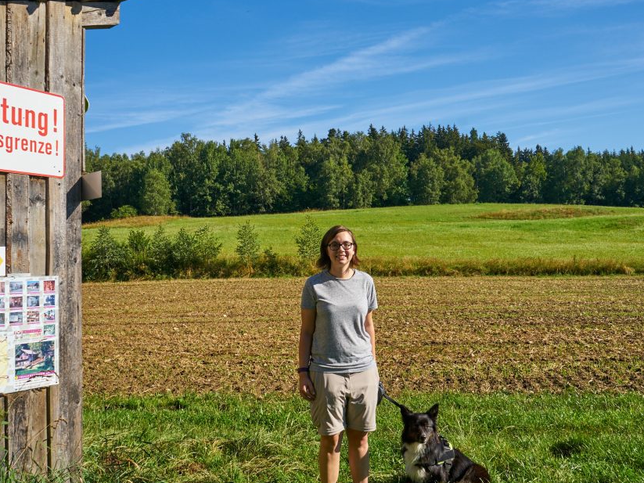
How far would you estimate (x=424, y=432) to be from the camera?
4.39 meters

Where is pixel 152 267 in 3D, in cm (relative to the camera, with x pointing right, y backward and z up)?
(-861, -3183, -132)

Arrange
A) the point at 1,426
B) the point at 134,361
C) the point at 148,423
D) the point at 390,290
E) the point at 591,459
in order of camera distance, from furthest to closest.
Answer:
the point at 390,290 > the point at 134,361 > the point at 148,423 > the point at 591,459 > the point at 1,426

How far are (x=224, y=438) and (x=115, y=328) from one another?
34.0 ft

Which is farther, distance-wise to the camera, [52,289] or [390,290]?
[390,290]

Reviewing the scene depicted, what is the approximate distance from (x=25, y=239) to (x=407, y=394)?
595 cm

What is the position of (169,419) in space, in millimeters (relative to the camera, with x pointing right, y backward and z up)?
(-1796, -7370, -2089)

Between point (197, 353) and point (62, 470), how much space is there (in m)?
7.62

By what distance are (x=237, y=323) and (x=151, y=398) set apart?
290 inches

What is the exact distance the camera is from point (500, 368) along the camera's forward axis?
10.4m

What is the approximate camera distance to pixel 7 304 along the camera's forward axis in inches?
170

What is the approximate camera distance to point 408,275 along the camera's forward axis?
1209 inches

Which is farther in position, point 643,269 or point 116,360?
point 643,269

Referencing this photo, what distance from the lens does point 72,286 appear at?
471cm

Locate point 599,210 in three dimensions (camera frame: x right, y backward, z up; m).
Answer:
(28.33, -64.95, 3.20)

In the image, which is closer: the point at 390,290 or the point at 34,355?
the point at 34,355

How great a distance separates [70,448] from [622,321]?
561 inches

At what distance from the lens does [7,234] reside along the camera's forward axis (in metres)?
4.33

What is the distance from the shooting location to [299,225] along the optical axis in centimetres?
5698

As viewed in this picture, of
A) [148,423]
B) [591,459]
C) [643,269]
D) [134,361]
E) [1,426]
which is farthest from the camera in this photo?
[643,269]

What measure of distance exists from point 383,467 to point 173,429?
2.44 m

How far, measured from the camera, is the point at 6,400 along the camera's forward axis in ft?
14.3

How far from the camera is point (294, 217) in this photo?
65.2 meters
